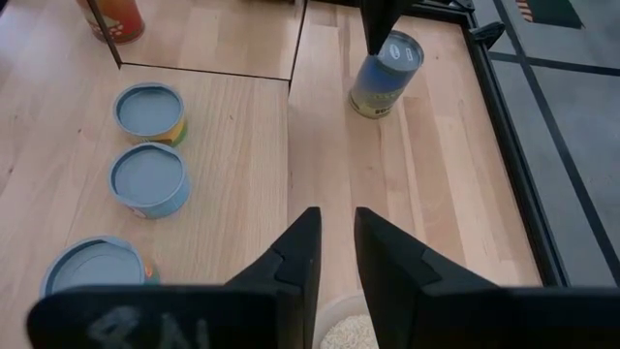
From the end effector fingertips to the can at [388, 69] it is 0.310 m.
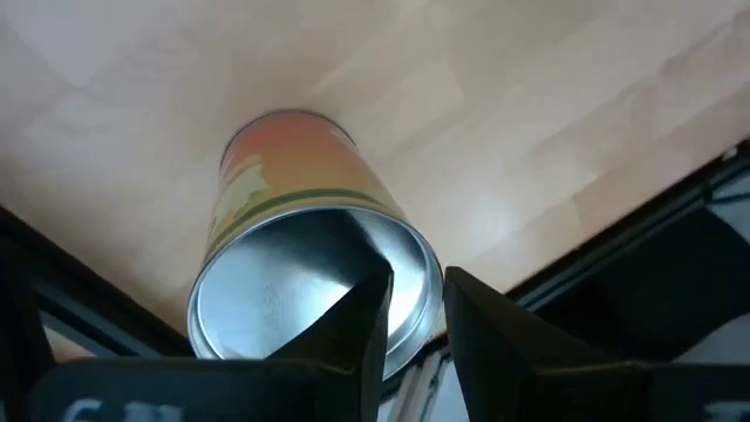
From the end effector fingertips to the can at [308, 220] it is 0.035 m.
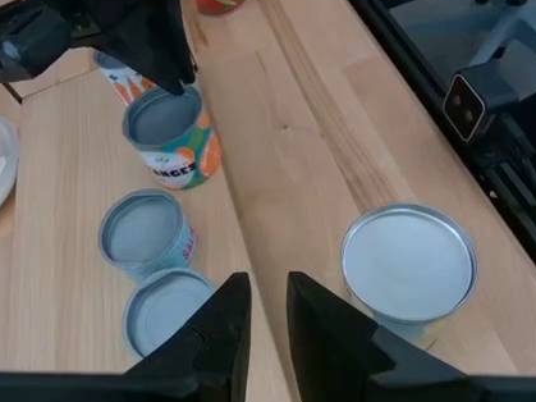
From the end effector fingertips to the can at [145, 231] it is 0.205 m.
